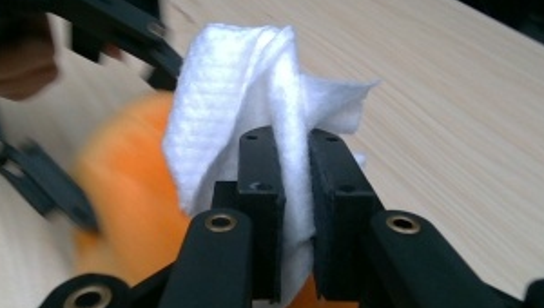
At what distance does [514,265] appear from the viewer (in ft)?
0.84

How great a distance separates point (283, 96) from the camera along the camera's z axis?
100mm

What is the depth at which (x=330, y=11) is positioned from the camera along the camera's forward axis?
0.45 m

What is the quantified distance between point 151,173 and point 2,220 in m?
0.16

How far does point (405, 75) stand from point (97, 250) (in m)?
0.34

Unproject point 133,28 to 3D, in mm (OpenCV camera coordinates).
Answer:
(-55, -50, 149)

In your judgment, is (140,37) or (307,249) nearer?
(307,249)

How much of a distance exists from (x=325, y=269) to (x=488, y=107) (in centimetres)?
34.9

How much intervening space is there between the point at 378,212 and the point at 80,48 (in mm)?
172

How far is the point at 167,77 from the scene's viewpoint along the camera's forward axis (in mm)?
161

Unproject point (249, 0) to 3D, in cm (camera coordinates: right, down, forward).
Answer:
(-2.6, -17.2, 43.2)

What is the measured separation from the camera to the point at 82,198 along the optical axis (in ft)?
0.35

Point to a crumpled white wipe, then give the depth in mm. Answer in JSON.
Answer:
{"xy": [245, 104], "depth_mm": 106}

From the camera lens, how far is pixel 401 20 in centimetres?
45.4

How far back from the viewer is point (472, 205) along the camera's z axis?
28.4 cm

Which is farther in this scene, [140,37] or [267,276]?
[140,37]

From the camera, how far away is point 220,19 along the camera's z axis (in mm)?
396

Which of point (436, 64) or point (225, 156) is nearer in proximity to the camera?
point (225, 156)
